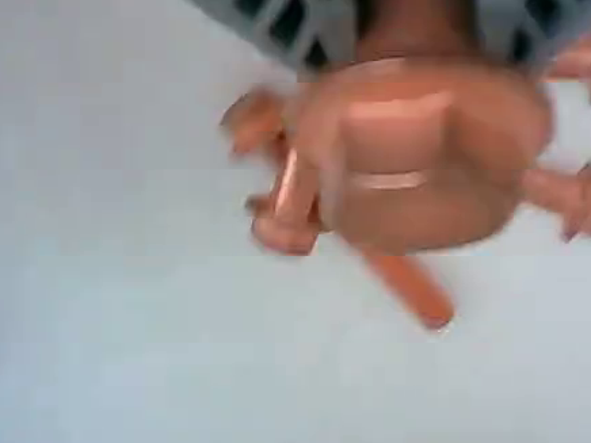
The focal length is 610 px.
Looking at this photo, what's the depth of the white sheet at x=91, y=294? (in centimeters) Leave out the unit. 30.3
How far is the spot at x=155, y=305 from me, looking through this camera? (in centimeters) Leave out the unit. 30.1
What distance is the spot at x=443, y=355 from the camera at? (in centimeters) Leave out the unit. 29.2
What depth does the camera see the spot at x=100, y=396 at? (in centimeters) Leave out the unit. 28.4
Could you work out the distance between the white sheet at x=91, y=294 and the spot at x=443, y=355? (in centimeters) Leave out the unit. 17.4
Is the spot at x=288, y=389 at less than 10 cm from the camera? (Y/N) N
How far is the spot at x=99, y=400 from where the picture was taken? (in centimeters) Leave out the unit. 28.3
